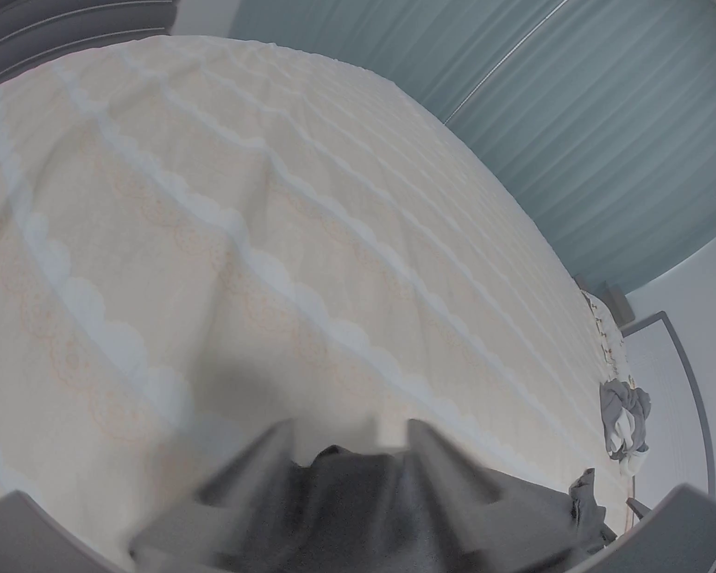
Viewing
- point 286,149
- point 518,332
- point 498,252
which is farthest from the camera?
point 498,252

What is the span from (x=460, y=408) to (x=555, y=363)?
0.29 m

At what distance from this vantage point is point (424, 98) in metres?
1.11

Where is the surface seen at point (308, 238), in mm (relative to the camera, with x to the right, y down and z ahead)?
(-31, -31, 151)

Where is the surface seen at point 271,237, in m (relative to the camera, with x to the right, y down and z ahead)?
(-0.051, -0.029, 0.136)

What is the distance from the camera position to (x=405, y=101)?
0.72 meters

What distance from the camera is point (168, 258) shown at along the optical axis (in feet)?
0.31

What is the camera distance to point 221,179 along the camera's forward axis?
136 millimetres

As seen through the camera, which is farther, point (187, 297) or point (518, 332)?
point (518, 332)

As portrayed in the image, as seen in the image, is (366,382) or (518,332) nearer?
(366,382)

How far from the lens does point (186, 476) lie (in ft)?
0.20

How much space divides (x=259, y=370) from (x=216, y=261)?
2.21 inches

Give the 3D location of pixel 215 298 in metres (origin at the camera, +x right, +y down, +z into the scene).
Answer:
(-0.065, 0.005, 0.099)

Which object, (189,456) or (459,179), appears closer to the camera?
(189,456)

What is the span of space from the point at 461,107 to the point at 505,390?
56.87 inches

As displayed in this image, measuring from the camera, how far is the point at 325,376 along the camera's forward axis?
113 millimetres

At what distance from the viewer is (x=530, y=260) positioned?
504mm

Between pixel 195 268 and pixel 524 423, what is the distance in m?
0.30

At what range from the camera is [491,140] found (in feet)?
3.66

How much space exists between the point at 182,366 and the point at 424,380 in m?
0.14

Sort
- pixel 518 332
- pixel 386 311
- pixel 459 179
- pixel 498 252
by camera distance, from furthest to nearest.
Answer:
pixel 459 179
pixel 498 252
pixel 518 332
pixel 386 311

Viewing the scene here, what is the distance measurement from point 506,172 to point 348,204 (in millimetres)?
1427

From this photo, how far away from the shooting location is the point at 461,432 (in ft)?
0.47
